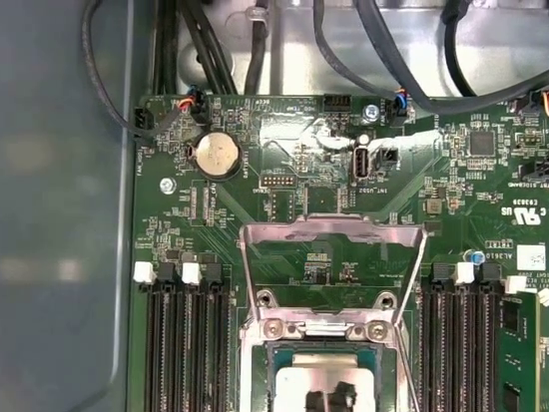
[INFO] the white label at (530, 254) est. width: 0.5 in
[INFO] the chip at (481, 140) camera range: 7.3 in
